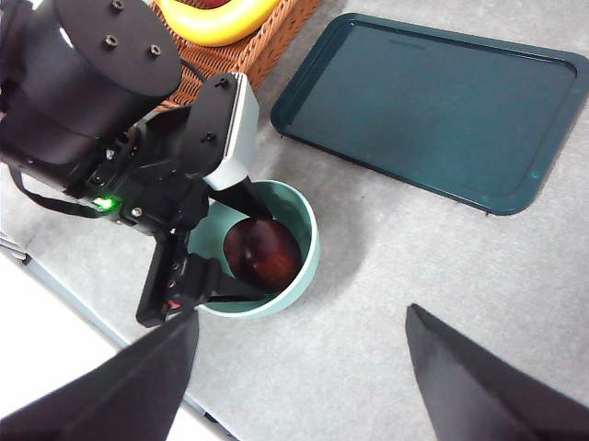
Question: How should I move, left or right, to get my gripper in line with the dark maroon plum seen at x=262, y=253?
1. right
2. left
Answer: 2

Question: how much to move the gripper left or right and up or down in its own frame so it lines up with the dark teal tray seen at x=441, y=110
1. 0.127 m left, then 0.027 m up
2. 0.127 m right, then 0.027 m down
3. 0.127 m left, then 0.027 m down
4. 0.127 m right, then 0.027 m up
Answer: 4

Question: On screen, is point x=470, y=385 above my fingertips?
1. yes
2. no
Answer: 2

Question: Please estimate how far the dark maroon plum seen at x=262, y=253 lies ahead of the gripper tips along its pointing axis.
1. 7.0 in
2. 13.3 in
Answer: 1

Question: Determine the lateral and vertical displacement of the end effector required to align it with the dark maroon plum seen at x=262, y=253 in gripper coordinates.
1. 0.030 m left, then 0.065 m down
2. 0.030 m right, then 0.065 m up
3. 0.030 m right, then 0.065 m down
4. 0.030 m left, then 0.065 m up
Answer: 1

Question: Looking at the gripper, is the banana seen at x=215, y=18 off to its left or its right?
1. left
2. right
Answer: 1

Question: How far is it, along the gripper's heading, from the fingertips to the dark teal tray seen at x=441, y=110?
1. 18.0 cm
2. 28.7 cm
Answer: 2

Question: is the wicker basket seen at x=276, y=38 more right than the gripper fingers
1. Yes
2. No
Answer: 2

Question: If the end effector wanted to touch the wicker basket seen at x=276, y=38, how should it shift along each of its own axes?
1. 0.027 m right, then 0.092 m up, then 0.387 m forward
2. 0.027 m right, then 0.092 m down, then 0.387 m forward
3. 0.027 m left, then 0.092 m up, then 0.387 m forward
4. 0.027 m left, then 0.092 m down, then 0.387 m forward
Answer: 3

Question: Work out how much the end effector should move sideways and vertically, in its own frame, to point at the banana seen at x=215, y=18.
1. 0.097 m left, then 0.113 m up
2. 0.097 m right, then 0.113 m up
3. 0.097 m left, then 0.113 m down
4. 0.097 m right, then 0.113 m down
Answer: 1

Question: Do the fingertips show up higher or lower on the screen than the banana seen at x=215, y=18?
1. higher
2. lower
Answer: 2

